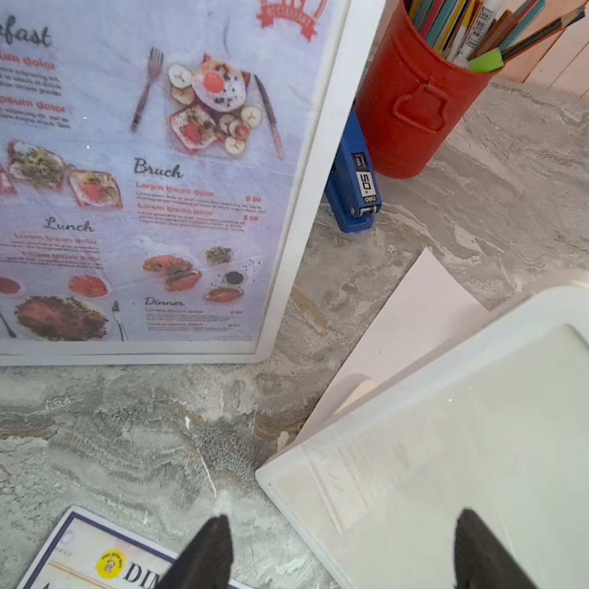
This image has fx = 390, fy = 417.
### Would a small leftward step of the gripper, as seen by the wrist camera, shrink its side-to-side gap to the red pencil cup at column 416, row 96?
no

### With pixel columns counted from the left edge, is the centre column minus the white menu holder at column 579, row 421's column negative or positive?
negative

